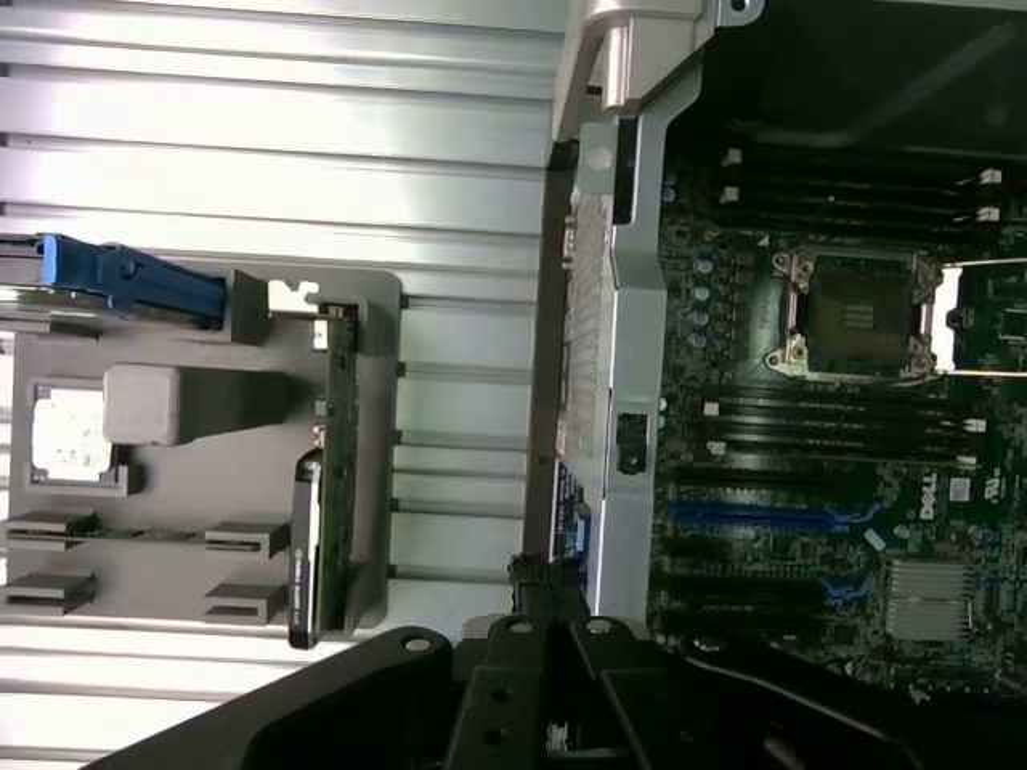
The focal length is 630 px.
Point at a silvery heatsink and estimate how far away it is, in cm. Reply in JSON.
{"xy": [928, 599], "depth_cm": 35.1}
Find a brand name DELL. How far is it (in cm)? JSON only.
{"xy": [928, 501], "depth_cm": 35.7}
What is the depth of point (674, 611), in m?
0.356
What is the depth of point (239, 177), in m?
0.366
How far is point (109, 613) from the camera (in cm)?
36.3
